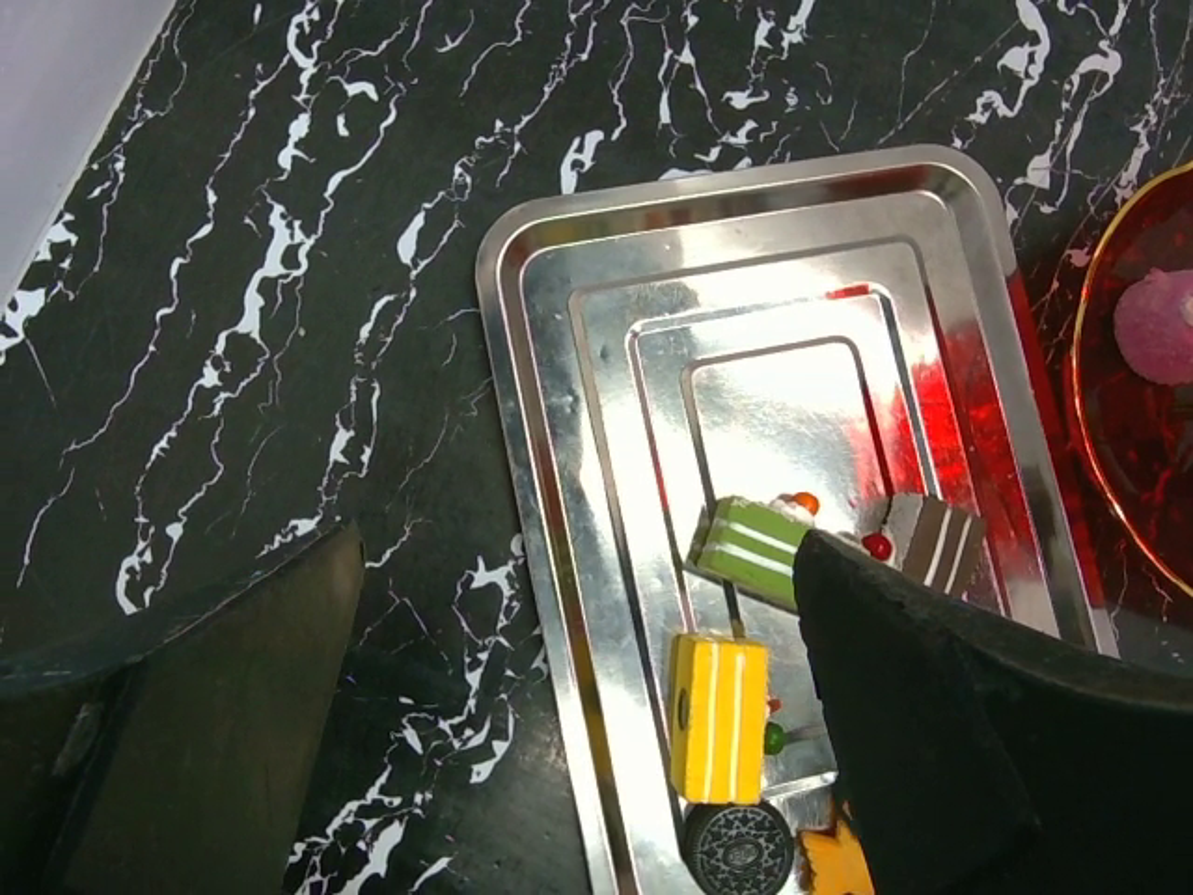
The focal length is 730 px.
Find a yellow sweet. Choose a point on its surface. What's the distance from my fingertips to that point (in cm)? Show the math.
Where the fingertips would meet: pixel (573, 545), depth ~ 14.9 cm
Yellow sweet: pixel (718, 685), depth ~ 29.8 cm
Forward = object depth - fingertip depth = 29.8 - 14.9 = 14.9 cm
Right of the fingertips ~ 5.7 cm
Down from the fingertips ~ 7.6 cm
Distance = sqrt(forward**2 + right**2 + down**2) = sqrt(14.9**2 + 5.7**2 + 7.6**2) = 17.7 cm
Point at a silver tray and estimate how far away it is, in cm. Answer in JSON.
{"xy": [755, 334], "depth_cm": 34.6}
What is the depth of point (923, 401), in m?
0.35
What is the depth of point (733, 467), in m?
0.34
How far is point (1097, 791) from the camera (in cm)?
6.1
